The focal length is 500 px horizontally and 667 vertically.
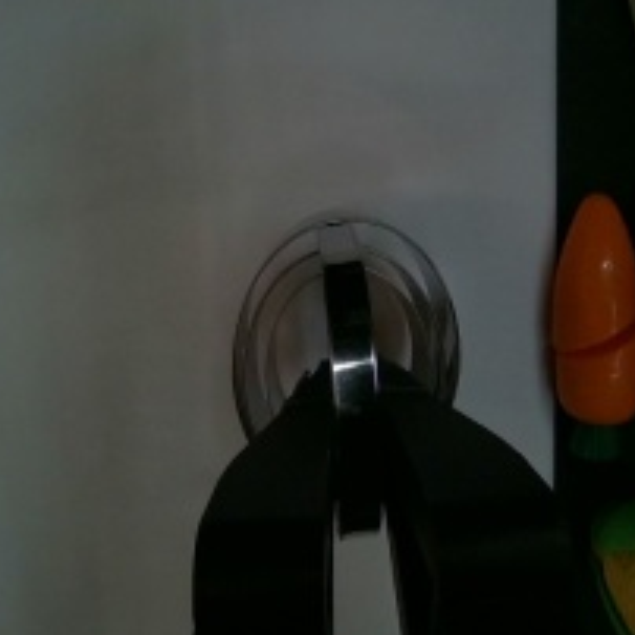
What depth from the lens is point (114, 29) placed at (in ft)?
0.676

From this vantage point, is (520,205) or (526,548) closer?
(526,548)

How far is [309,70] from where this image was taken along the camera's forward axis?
0.204 meters

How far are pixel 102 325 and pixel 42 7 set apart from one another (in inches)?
4.02

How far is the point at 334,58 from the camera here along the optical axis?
20.3cm

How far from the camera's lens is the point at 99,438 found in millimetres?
212

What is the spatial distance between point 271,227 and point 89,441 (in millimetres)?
105

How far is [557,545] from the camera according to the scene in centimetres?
7.0

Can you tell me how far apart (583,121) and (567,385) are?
82 mm

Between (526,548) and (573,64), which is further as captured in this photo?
(573,64)

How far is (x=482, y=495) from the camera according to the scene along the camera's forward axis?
75mm

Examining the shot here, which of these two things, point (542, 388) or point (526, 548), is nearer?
point (526, 548)

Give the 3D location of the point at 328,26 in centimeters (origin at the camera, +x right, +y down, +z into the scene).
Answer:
(0.5, -8.9, 20.3)

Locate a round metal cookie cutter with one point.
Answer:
(344, 325)

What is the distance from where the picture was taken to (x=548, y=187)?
20.2cm

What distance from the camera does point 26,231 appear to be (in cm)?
21.0

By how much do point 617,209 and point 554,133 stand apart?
0.034 metres

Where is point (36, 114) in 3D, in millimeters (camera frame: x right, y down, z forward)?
(-118, -64, 209)
